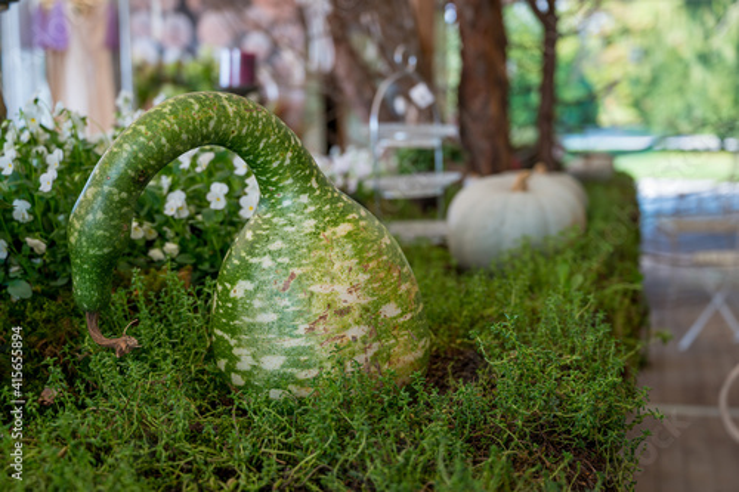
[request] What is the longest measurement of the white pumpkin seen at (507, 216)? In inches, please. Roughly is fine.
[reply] 8 in.
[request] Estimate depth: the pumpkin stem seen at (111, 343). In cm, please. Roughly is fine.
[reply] 99 cm.
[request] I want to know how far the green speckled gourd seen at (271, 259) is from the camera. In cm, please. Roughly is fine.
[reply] 101 cm.
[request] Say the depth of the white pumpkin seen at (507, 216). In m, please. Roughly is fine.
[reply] 1.71 m.
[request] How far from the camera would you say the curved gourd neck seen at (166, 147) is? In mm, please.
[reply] 958 mm.
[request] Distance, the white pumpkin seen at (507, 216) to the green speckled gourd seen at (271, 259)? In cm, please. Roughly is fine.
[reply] 77 cm.
